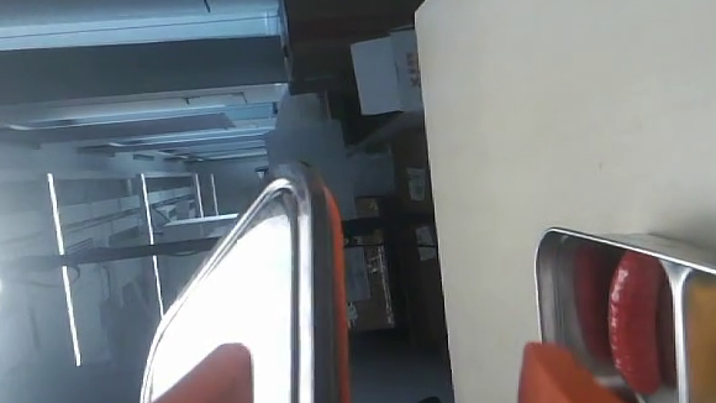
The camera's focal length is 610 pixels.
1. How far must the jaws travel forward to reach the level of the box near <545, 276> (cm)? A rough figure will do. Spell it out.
Twenty-seven centimetres.
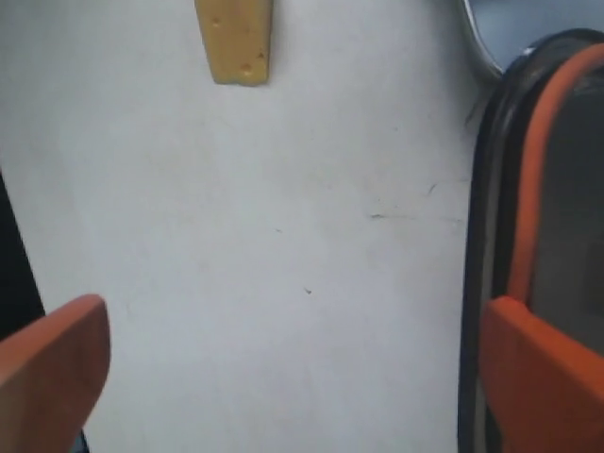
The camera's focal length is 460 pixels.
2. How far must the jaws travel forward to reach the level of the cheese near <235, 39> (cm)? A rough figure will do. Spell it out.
Sixteen centimetres.
